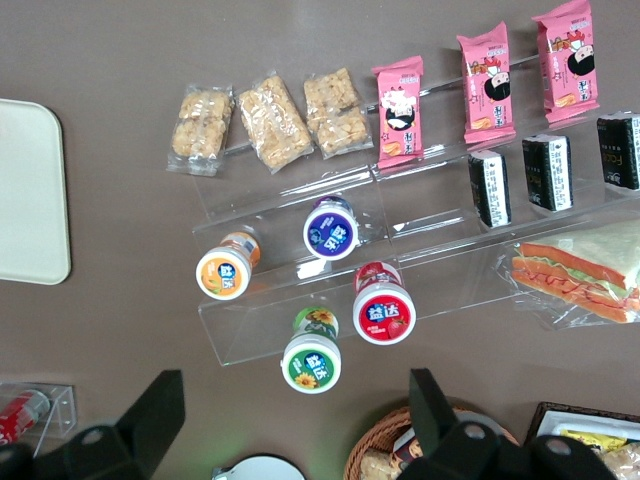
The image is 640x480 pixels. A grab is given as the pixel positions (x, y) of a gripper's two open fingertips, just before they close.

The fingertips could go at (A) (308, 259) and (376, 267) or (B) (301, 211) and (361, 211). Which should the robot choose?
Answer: B

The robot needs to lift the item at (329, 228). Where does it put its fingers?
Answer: [[296, 223], [366, 230]]

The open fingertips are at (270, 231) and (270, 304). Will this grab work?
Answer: No

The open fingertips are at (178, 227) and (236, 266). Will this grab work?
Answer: No

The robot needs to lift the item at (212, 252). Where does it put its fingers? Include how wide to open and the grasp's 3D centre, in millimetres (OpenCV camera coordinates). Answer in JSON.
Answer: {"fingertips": [[202, 244], [257, 287]], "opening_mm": 75, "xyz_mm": [-104, 28, 426]}

